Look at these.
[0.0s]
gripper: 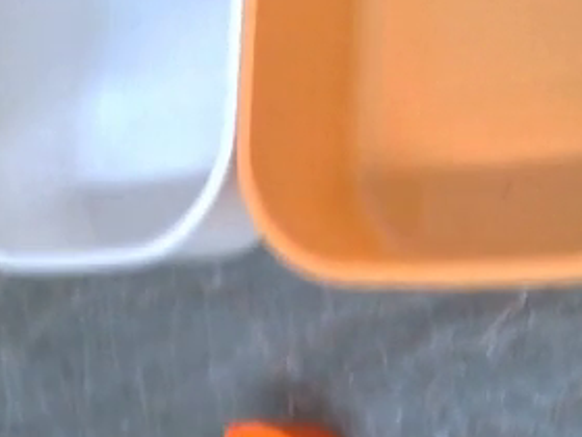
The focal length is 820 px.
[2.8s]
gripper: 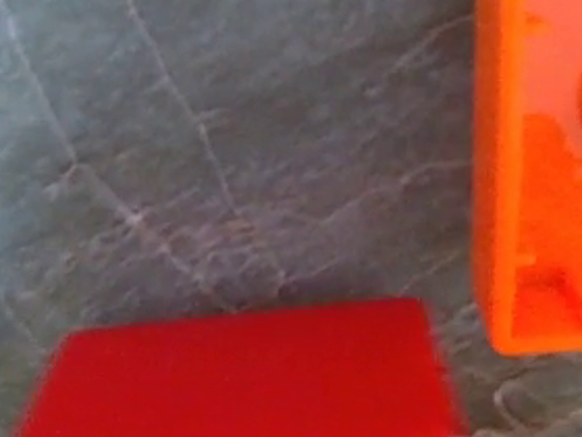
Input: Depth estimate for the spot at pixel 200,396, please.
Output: 6cm, roughly.
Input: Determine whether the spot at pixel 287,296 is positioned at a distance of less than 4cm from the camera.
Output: no
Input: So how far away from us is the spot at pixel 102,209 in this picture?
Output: The spot at pixel 102,209 sits about 7cm away.
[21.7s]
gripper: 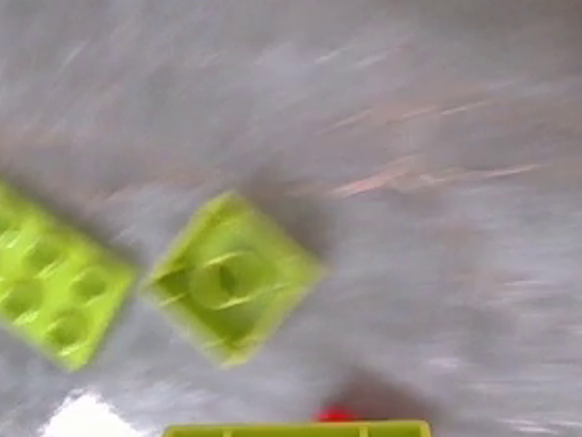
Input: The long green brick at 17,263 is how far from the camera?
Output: Approximately 23cm.
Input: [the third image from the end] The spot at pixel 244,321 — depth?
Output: Its depth is about 35cm.
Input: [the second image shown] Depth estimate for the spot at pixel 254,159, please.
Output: Around 7cm.
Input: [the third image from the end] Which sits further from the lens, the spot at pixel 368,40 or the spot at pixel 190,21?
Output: The farther one is the spot at pixel 190,21.
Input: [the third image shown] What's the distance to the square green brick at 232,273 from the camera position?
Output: That's 21cm.
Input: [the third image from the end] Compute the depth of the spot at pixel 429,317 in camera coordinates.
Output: 30cm or so.
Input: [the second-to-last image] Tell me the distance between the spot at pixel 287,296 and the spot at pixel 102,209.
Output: Best guess: 2cm.
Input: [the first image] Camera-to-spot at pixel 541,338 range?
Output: About 28cm.
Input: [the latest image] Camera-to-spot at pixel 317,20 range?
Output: Estimated at 22cm.
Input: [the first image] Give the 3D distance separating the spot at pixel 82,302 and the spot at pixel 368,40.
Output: Just about 20cm.
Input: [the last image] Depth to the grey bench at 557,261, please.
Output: Its depth is about 21cm.
